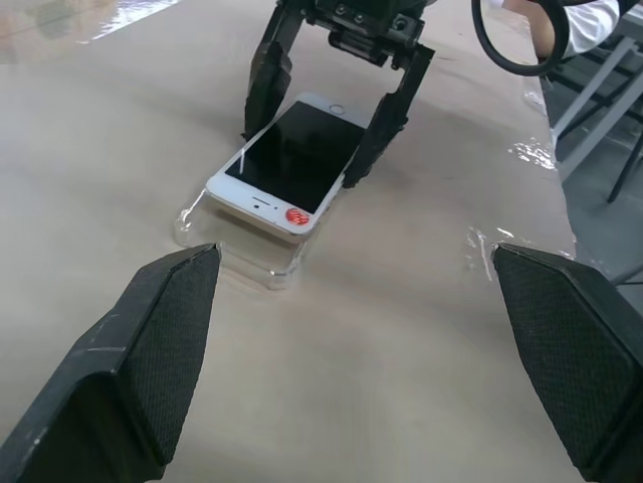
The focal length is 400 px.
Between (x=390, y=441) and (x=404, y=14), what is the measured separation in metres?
0.189

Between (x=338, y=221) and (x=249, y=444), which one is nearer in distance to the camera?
(x=249, y=444)

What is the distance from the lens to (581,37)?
0.967 m

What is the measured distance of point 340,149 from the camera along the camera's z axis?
8.82 inches

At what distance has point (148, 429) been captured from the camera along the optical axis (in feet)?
0.203

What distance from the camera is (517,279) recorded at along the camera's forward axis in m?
0.087

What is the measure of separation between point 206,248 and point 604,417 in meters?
0.084

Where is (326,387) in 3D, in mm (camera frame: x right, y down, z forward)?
(1, 52, 141)

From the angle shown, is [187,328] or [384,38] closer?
[187,328]

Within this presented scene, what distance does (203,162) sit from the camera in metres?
0.205

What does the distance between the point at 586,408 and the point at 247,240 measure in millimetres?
138

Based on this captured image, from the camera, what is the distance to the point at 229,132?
22.7 cm

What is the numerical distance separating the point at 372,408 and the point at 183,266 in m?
0.093

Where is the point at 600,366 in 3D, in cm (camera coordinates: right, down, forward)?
(4.5, 2.0, 6.3)

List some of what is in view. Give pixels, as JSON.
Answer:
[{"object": "clear plastic phone case", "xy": [233, 257]}]

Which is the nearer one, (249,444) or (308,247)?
(249,444)

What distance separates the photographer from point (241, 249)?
17.3cm

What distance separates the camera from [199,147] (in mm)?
212
